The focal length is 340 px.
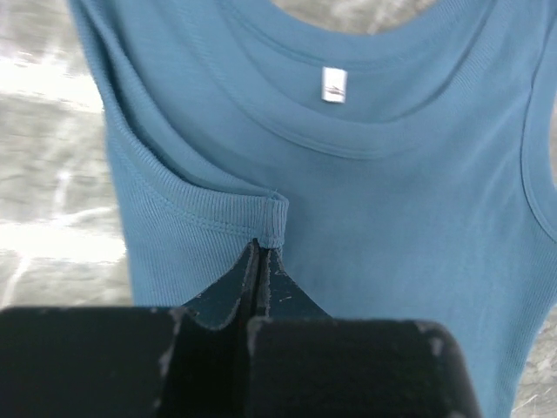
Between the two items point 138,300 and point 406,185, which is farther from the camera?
point 406,185

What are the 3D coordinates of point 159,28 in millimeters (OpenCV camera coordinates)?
(-53, -82, 152)

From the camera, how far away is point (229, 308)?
7.9 cm

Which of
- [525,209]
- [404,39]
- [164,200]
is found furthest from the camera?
[525,209]

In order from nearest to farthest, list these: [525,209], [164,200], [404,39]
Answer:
[164,200] → [404,39] → [525,209]

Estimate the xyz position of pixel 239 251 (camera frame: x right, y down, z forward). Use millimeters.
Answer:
(-17, 18, 157)

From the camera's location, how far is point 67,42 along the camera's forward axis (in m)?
0.148

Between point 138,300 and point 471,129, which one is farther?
point 471,129

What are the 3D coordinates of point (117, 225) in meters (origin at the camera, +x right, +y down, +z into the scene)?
(-0.080, 0.007, 0.170)

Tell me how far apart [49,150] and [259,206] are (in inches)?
3.98

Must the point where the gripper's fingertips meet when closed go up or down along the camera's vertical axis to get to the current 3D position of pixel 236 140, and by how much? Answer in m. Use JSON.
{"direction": "up", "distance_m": 0.053}

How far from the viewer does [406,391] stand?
0.029m

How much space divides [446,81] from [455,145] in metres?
0.037

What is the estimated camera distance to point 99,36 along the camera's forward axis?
148mm

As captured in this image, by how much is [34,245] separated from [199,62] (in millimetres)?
118

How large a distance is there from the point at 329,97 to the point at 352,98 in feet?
0.045

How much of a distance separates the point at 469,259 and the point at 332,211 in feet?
0.350

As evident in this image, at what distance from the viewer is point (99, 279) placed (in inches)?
6.83

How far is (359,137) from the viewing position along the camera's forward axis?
0.599 feet

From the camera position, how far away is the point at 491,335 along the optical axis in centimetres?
24.3

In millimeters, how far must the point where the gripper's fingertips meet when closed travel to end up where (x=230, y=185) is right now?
36

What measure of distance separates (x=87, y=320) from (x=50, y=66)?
0.525 feet

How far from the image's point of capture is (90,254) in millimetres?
170

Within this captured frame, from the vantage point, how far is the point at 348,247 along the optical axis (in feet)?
0.653

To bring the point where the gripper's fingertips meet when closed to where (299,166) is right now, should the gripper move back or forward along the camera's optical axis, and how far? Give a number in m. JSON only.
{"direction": "forward", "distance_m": 0.032}

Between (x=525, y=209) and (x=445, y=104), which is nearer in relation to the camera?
(x=445, y=104)

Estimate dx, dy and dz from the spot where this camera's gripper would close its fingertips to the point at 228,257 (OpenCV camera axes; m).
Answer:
(-0.017, 0.004, 0.010)
